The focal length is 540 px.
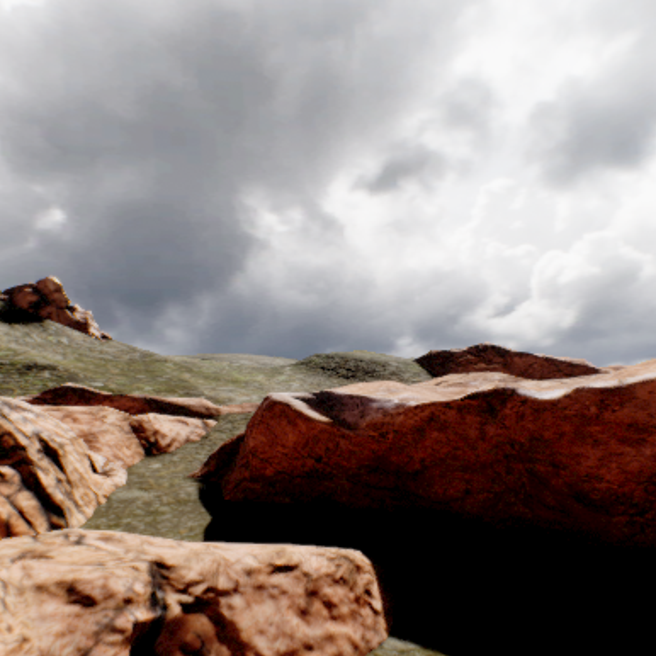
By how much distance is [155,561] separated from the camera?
577 inches

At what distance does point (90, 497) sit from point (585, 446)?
73.6 feet

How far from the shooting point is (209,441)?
37.7 metres

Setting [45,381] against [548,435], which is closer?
[548,435]

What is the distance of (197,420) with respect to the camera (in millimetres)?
40093

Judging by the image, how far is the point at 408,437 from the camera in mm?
23639

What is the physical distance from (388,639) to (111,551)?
855cm

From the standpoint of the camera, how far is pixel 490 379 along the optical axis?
1302 inches

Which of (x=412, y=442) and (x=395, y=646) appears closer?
(x=395, y=646)

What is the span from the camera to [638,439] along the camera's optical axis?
19.9 meters

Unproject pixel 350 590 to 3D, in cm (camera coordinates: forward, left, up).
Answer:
(1660, -75, -842)

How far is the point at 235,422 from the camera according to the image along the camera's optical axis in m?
41.3

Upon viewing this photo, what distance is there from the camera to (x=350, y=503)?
85.7 ft

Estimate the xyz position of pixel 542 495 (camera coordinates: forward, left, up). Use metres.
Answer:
(22.75, -9.39, -7.42)

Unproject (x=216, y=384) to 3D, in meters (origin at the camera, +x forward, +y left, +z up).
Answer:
(56.85, 11.46, -6.32)

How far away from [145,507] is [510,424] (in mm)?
17524

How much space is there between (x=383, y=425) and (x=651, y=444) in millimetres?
10673

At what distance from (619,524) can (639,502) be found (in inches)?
53.2

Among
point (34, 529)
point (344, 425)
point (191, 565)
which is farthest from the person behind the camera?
point (344, 425)

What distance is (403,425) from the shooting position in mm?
23554

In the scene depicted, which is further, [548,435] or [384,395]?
[384,395]

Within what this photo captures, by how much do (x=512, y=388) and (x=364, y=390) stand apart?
7.58 m

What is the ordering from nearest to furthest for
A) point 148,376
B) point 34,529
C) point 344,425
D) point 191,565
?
1. point 191,565
2. point 34,529
3. point 344,425
4. point 148,376
